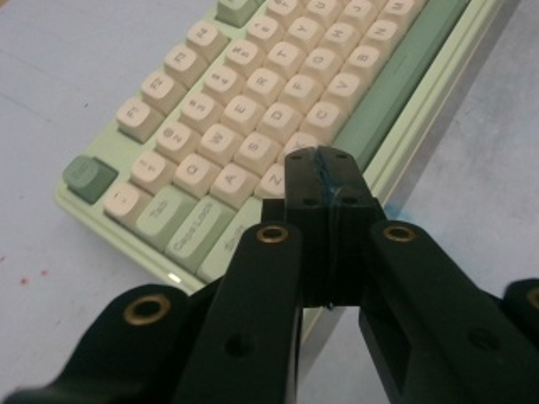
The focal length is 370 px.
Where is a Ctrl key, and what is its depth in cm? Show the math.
Pixel: (90, 175)
Endpoints: (71, 163), (104, 189)
Apparent size = √((104 − 71)² + (189 − 163)²) = 42 px
Physical size ≈ 1.9 cm
Distance = focal length × physical size ÷ apparent size = 370 × 1.9 ÷ 42 = 16.7 cm
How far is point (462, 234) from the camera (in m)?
0.162
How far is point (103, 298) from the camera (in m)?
0.183
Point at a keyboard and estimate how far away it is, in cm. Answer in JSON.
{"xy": [290, 74], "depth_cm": 18.4}
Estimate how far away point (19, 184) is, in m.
0.228
